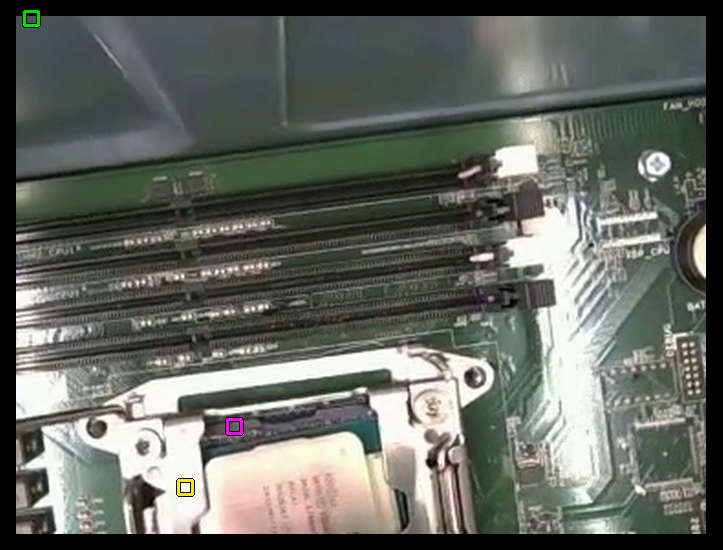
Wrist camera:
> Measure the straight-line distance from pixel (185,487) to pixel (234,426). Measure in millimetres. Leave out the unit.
18
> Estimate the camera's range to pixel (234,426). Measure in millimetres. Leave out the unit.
173
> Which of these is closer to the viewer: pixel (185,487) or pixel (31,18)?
pixel (31,18)
